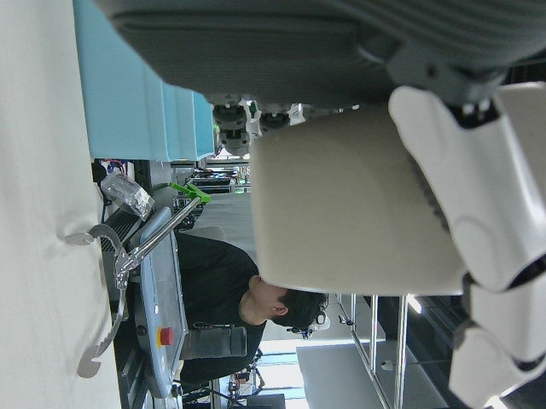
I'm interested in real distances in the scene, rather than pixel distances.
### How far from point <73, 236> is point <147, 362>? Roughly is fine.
roughly 0.37 m

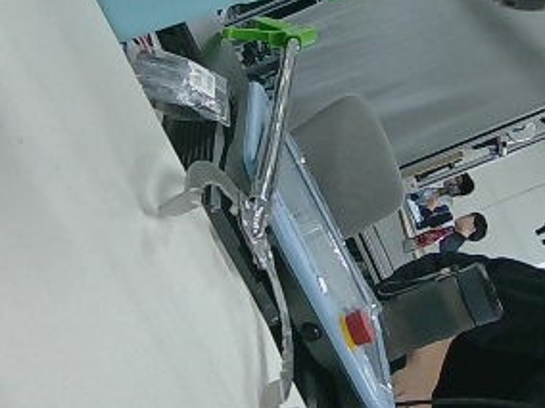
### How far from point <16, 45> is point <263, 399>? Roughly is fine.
roughly 0.24 m

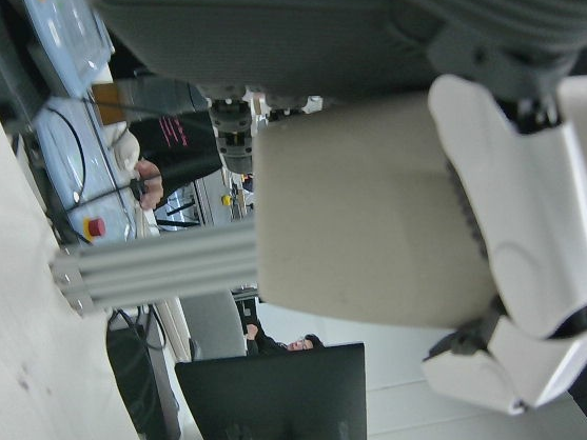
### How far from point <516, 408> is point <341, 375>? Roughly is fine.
roughly 0.77 m

